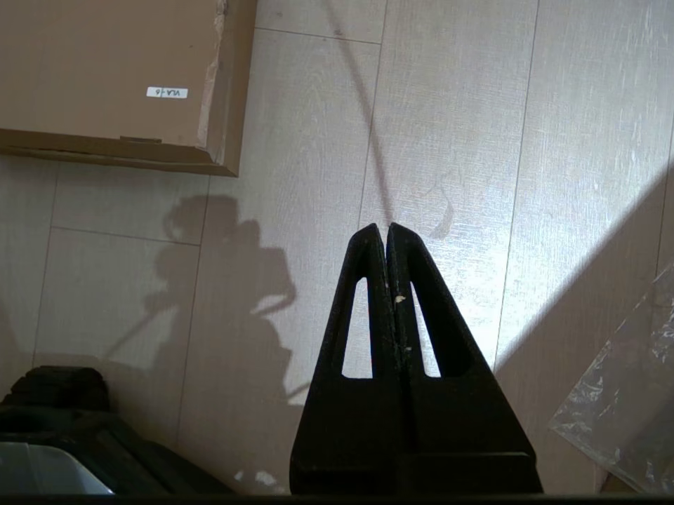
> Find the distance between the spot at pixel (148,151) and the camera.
Around 18.8 inches.
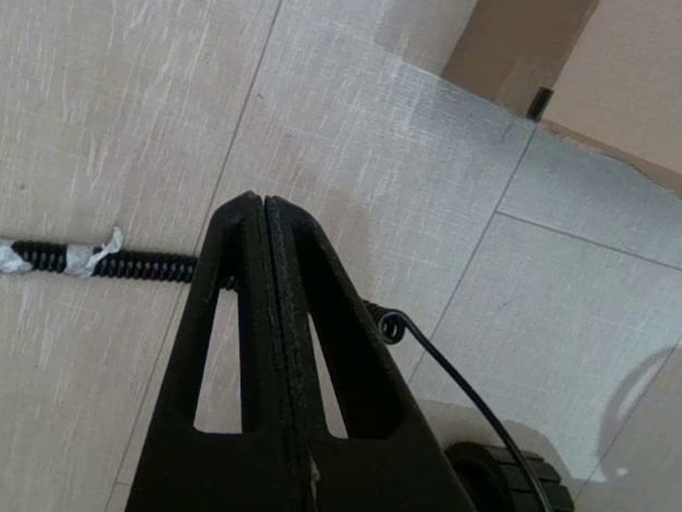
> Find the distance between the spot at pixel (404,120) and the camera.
Around 20.1 inches.
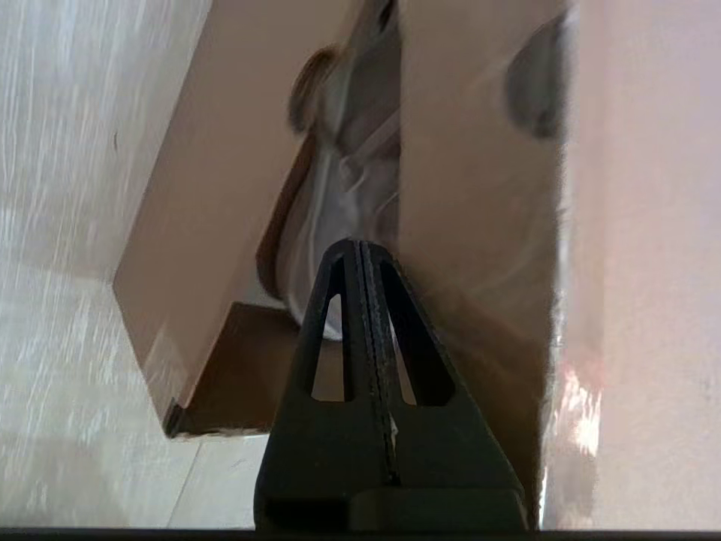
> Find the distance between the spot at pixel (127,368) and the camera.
Around 12.9 inches.
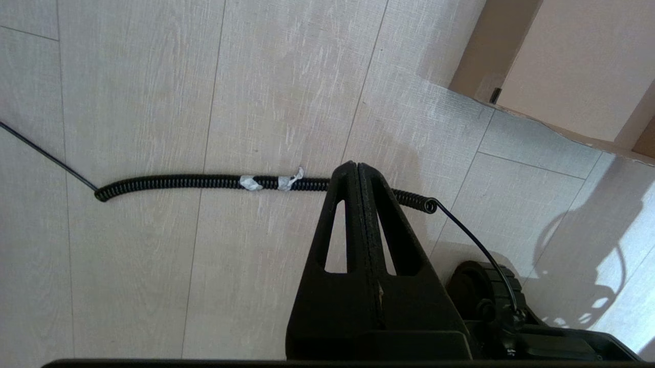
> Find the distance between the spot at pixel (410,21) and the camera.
Around 17.5 inches.
